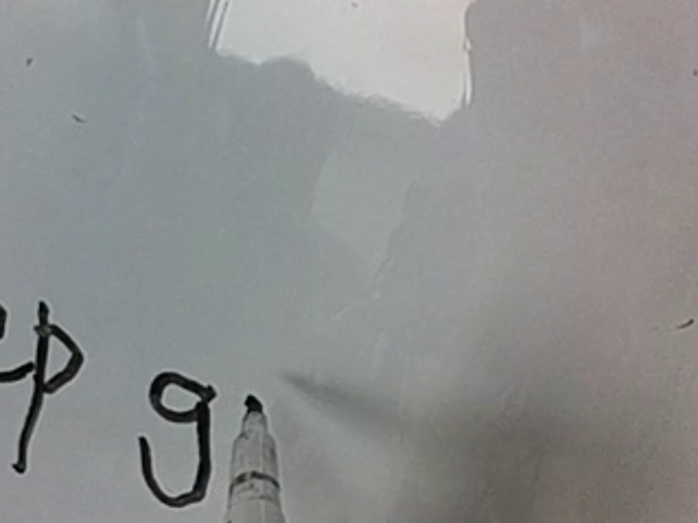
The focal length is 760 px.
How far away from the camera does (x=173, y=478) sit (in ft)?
0.57

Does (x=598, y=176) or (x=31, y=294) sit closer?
(x=598, y=176)

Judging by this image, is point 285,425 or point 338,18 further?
point 285,425

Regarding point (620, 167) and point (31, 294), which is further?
point (31, 294)

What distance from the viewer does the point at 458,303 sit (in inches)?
5.78

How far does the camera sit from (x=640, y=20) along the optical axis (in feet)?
0.41

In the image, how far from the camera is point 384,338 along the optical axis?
0.15m

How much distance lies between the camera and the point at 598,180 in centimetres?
13.4

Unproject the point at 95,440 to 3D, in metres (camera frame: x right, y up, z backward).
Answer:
(-0.062, -0.045, -0.177)

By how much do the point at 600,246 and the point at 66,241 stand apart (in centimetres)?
11.4

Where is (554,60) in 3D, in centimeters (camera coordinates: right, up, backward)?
(3.8, 3.6, -13.0)

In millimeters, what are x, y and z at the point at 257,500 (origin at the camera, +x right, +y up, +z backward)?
(-14, -37, -114)

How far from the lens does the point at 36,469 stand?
0.18m

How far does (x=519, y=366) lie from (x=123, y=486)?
0.10 m

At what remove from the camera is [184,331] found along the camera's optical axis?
0.16m

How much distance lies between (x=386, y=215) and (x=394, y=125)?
0.057 ft

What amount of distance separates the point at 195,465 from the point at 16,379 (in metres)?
0.05

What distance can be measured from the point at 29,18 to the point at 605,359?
14.0 cm

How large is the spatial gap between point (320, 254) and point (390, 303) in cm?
1.7

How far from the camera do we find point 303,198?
147mm

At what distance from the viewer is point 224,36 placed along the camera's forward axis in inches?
5.58
